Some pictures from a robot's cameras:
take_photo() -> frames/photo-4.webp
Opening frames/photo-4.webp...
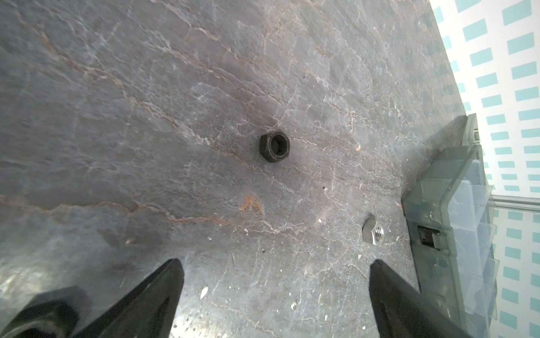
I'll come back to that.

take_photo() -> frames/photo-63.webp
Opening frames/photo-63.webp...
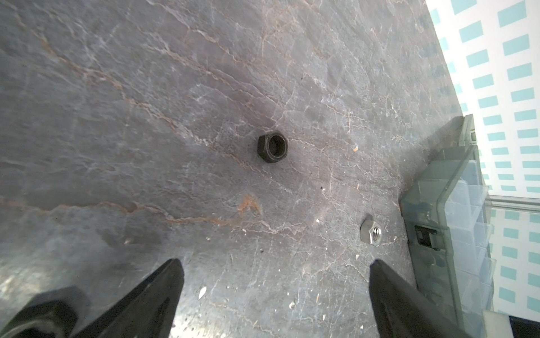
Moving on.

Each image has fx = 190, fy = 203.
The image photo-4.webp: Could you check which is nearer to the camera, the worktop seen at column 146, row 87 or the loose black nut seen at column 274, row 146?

the worktop

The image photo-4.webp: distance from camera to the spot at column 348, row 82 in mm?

203 millimeters

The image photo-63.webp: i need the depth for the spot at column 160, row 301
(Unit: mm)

84 millimeters

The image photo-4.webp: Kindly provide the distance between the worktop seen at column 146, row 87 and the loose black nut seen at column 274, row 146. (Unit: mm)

85 millimeters

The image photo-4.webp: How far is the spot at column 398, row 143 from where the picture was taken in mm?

263 millimeters

